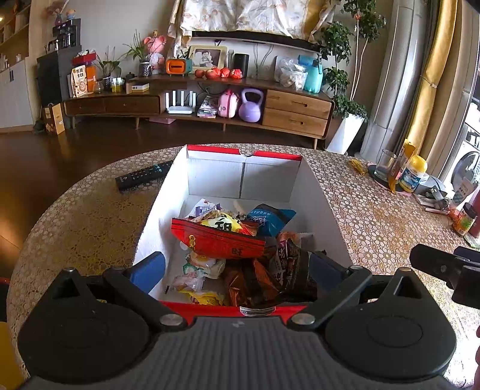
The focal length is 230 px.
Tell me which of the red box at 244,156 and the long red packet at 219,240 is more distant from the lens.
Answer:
the red box
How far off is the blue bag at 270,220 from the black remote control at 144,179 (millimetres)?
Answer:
275 millimetres
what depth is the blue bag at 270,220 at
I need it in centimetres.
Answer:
32.1 centimetres
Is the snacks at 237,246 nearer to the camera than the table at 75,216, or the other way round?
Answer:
the snacks
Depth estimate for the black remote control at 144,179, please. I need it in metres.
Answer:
0.436 metres
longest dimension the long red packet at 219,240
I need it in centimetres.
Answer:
10.7 centimetres
